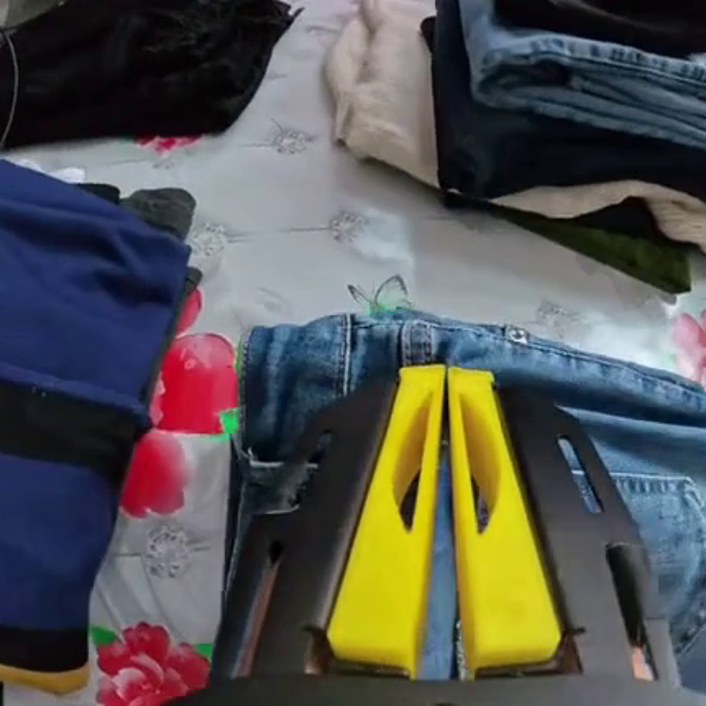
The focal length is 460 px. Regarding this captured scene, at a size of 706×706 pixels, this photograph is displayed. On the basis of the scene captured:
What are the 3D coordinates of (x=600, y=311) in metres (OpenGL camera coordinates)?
(0.239, 0.043, -0.405)

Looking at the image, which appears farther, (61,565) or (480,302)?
(480,302)

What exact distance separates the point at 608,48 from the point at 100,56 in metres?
0.52

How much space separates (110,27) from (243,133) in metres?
0.23

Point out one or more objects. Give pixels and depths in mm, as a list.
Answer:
- white floral-printed bed sheet [317,224]: 425 mm

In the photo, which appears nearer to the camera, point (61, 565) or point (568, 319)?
point (61, 565)

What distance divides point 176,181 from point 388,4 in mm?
410

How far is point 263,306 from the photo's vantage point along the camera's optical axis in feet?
1.26

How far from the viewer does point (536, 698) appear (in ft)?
0.14

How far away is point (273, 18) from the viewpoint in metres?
0.52

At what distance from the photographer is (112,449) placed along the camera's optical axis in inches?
10.78

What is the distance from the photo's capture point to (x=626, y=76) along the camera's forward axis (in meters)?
0.30

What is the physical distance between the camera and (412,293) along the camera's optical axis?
39.9cm

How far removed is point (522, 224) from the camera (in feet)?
1.44

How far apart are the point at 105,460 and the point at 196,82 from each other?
387mm

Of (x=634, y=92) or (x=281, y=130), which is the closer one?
(x=634, y=92)

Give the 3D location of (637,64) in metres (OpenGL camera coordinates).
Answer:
(0.222, 0.246, -0.290)

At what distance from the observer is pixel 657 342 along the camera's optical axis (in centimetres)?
39.4
